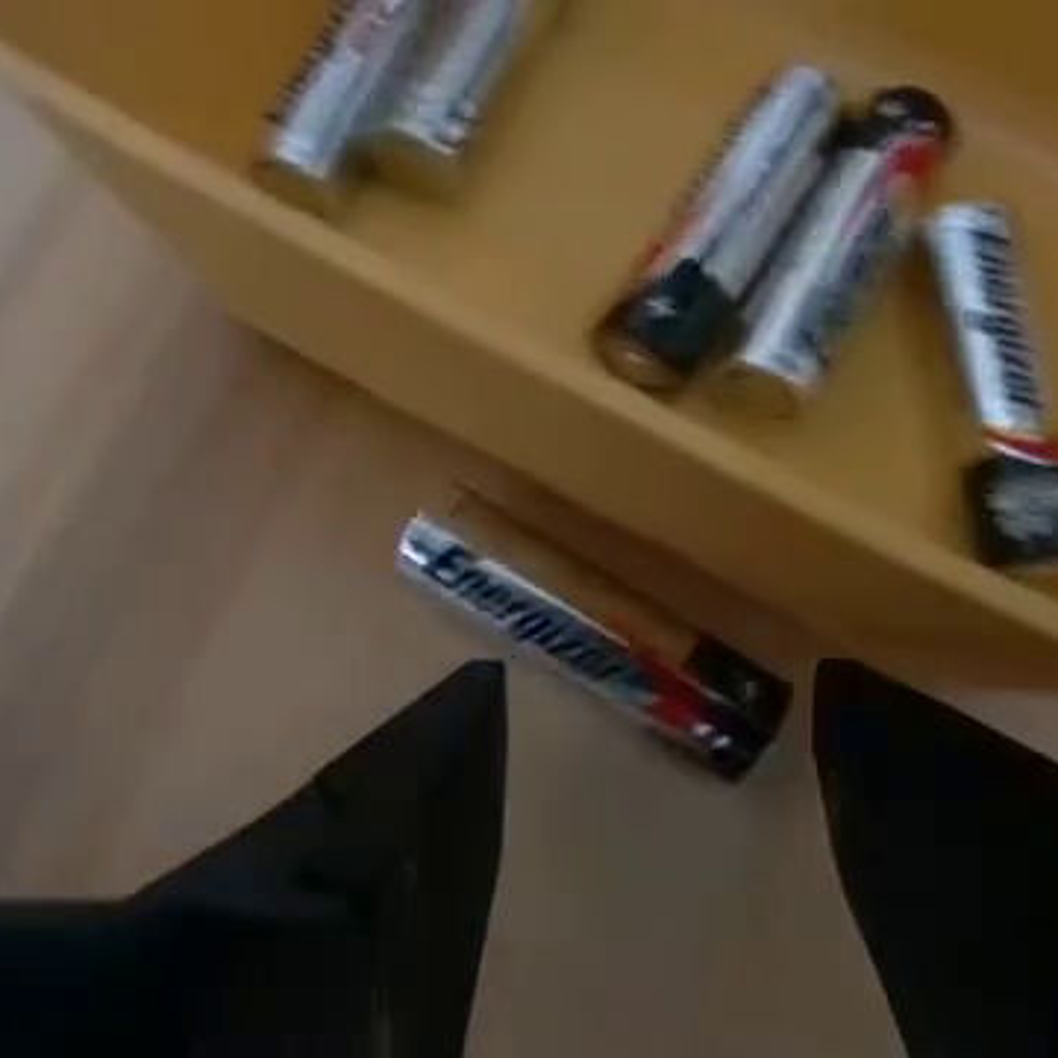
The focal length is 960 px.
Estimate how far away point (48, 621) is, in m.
0.120
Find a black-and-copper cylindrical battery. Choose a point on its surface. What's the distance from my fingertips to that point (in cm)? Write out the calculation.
Where the fingertips would meet: pixel (653, 704), depth ≈ 11.0 cm
Black-and-copper cylindrical battery: pixel (1024, 489), depth ≈ 11.9 cm
Ahead = object depth - fingertip depth = 11.9 - 11.0 = 0.9 cm
Right of the fingertips ≈ 4.8 cm
Down from the fingertips ≈ -2.5 cm
Straight-line distance = √(ahead² + right² + down²) = √(0.9² + 4.8² + (-2.5)²) = 5.5 cm
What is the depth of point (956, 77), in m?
0.141
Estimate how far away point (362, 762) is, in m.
0.077
